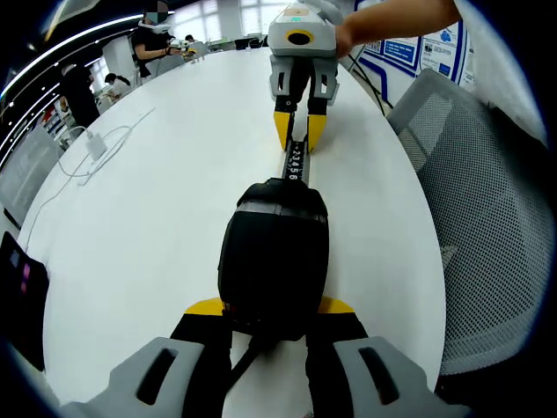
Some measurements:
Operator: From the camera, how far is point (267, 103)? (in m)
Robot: 0.324 metres
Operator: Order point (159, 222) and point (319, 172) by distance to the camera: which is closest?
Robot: point (159, 222)
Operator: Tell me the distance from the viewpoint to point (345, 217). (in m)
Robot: 0.173 metres
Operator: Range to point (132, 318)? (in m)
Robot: 0.110 metres
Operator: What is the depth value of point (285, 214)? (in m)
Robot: 0.069 metres
